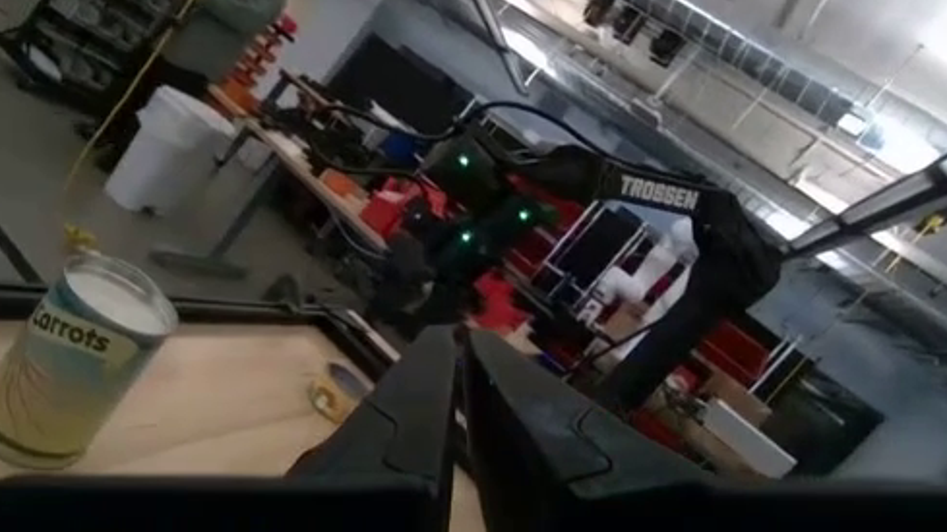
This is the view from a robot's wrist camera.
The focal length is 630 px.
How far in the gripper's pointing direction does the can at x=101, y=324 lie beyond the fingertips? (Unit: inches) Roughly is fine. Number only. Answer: 7
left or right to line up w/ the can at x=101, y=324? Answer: left
